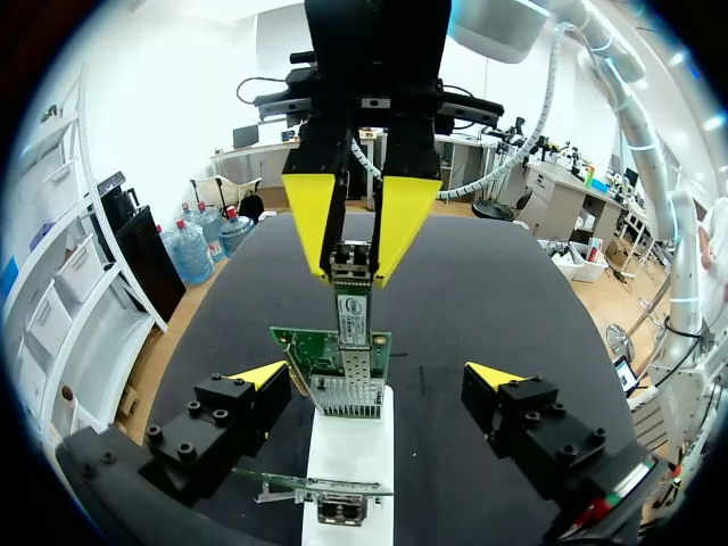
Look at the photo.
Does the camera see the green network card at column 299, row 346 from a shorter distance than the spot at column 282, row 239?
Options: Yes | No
Yes
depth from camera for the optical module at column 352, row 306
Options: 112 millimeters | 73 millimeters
112 millimeters
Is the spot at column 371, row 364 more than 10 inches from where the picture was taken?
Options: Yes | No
No
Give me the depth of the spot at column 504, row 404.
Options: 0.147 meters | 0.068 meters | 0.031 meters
0.068 meters
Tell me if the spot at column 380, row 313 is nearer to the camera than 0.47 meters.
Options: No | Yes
Yes
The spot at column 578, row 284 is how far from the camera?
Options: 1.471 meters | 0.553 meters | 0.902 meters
1.471 meters
